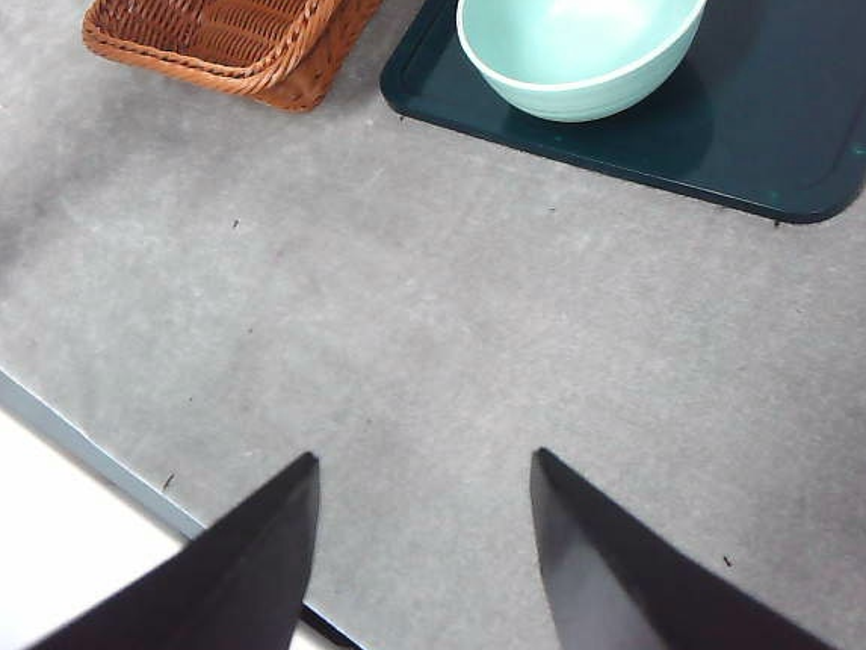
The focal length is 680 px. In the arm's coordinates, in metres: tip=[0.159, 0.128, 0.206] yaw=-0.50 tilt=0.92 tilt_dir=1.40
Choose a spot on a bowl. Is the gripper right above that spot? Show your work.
Bowl: at (584, 26)
Spot straight below the gripper: (598, 583)
Error right in the picture ≈ 0.027 m (as if seen from straight overhead; perspective puts the point's pixel left of the landing spot)
Error up in the picture ≈ 0.288 m
Picture right, in the arm's axes = (cos(yaw), sin(yaw)) = (cos(-0.50), sin(-0.50)) = (0.878, -0.479)
Picture up, in the arm's axes = (-sin(yaw), cos(yaw)) = (0.479, 0.878)
Move = error right * picture right + error up * picture up = 0.027 * (0.878, -0.479) + 0.288 * (0.479, 0.878) = (0.162, 0.240) m
Goal = tip + move = (0.159, 0.128) + (0.162, 0.240) = (0.321, 0.368) m
Distance to move = sqrt(0.162^2 + 0.240^2) = 0.290 m
Lined up (within 0.02 m)? 0.290 >= 0.02, so no
